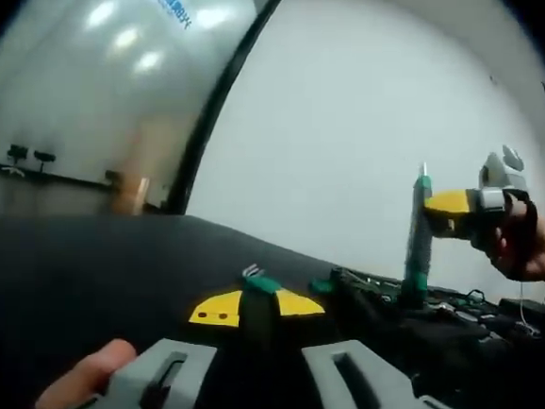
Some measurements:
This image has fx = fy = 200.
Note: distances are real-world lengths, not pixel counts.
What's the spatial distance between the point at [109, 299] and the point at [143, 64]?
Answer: 48.2 cm.
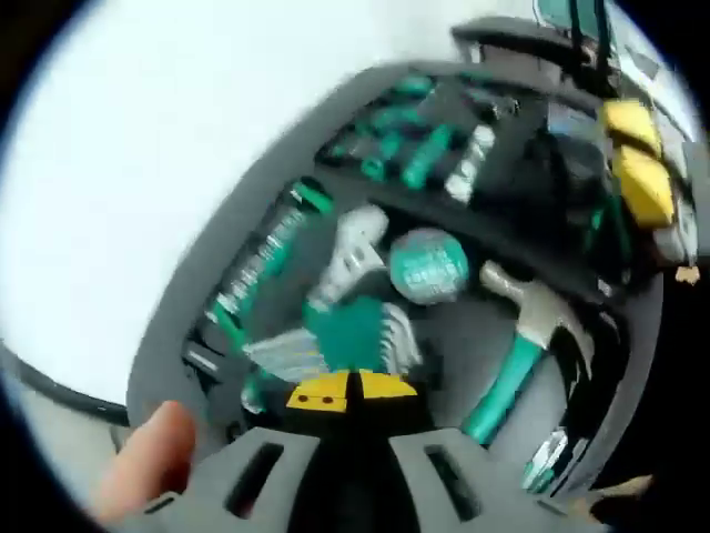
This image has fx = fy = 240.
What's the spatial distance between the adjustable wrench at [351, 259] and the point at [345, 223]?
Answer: 3.6 cm.
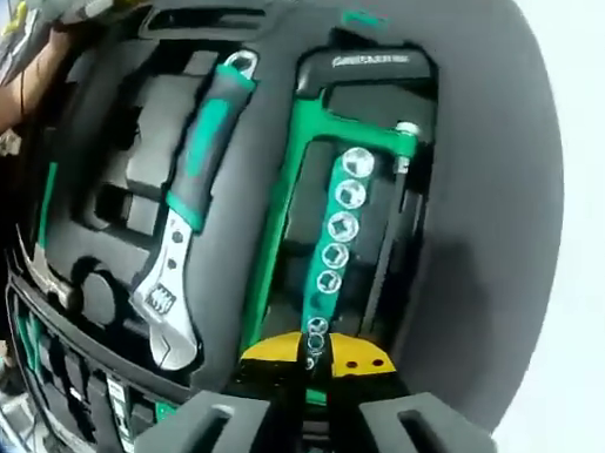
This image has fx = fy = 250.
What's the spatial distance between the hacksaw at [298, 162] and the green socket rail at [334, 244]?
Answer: 4.8 cm.
